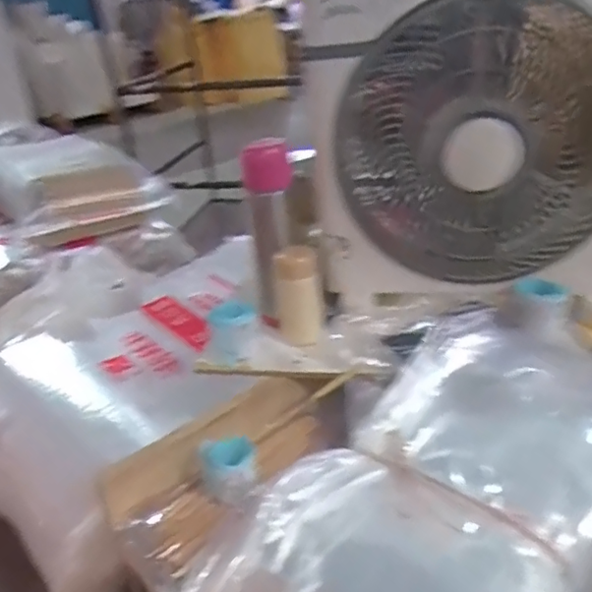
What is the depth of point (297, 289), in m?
0.703
